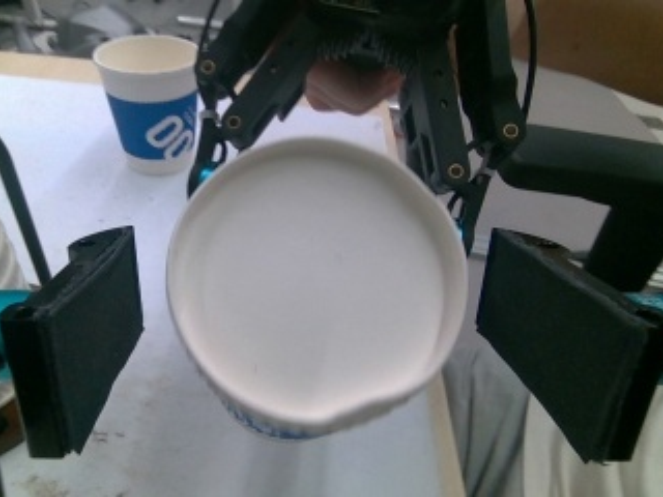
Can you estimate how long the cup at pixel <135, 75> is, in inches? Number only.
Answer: 4
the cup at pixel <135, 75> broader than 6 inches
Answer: No.
